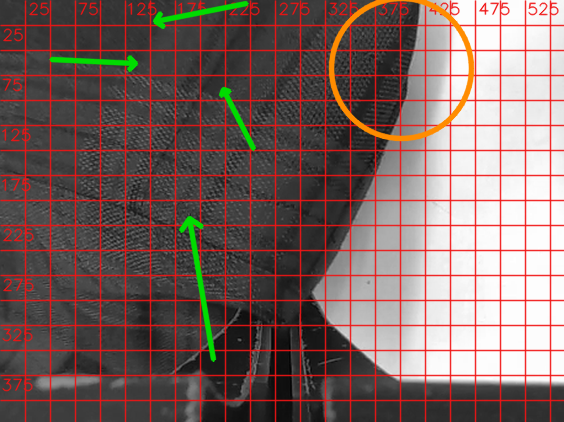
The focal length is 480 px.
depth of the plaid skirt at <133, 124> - 13.6 centimeters
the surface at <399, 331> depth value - 18.2 centimeters
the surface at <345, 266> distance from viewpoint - 18.7 centimeters
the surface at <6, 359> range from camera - 19.5 centimeters
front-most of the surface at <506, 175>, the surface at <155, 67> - the surface at <155, 67>
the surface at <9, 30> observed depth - 15.4 centimeters
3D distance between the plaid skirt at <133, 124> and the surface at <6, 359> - 12.7 centimeters
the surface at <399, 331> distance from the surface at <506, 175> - 6.9 centimeters
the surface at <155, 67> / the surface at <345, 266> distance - 10.0 centimeters
